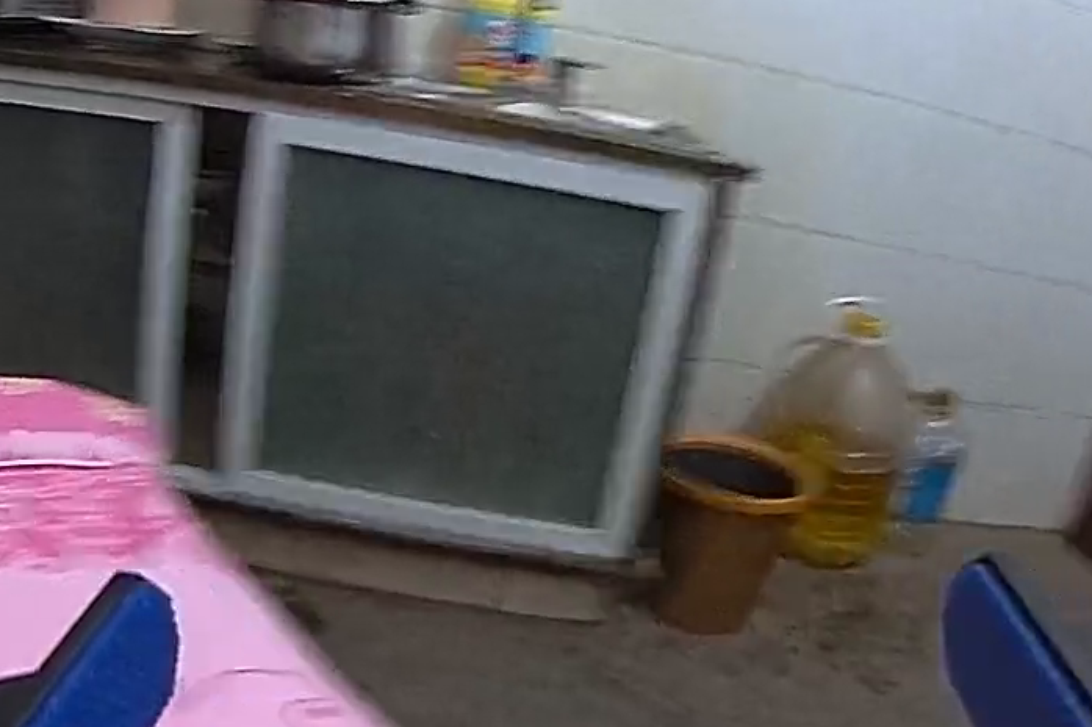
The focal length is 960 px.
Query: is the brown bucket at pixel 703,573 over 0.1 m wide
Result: yes
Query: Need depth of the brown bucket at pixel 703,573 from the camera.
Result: 1.47 m
